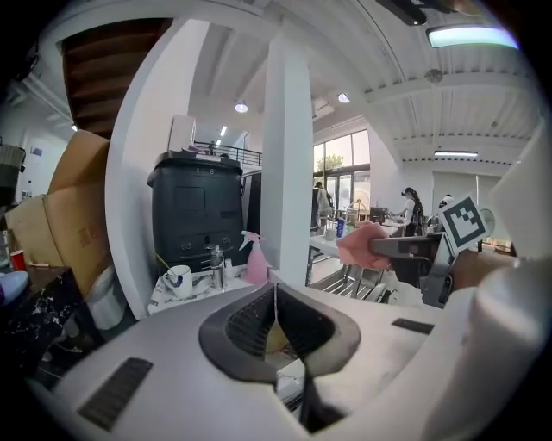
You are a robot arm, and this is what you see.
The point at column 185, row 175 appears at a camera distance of 0.6 m.
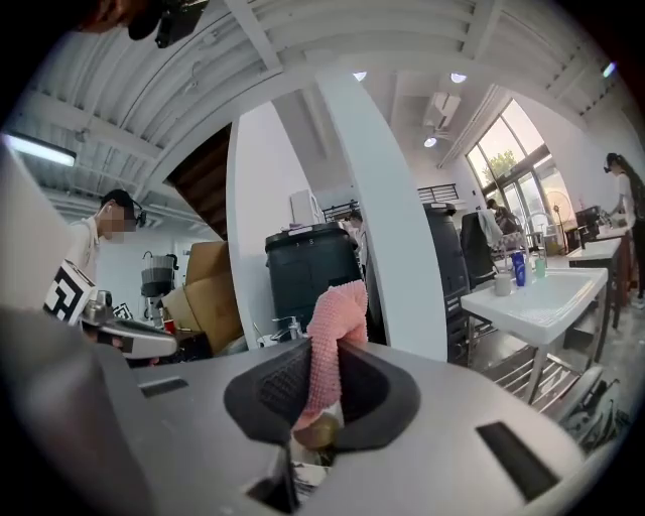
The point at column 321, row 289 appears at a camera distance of 0.8 m.
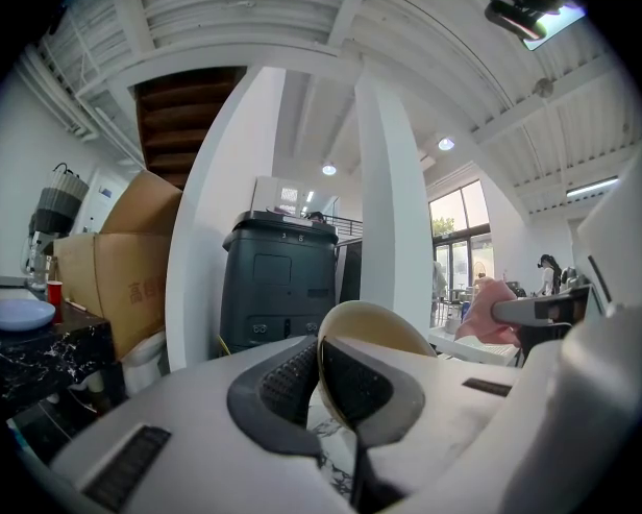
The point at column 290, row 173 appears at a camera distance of 5.3 m.
